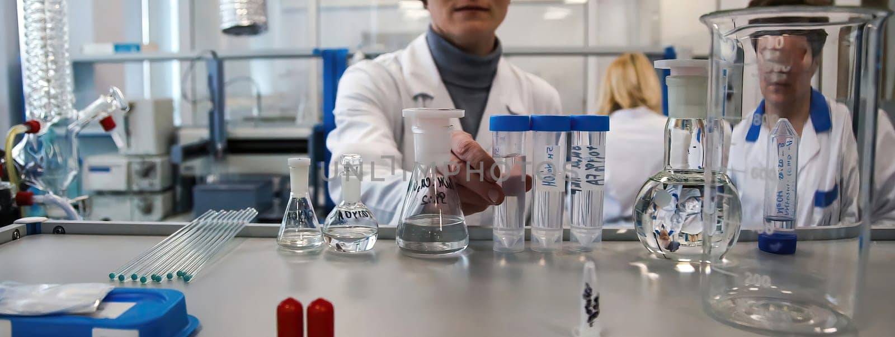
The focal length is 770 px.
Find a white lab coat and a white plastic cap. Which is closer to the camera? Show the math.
White lab coat: at (395, 136), depth: about 133.3 cm
White plastic cap: at (432, 132), depth: about 73.1 cm
Comparison: 73.1 < 133.3
Closer: white plastic cap
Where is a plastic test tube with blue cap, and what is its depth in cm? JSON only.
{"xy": [781, 190], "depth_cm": 64.2}
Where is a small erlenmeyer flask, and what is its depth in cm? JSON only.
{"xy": [432, 187], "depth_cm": 76.6}
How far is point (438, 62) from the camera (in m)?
1.364
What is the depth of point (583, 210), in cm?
77.6
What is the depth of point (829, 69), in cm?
60.1
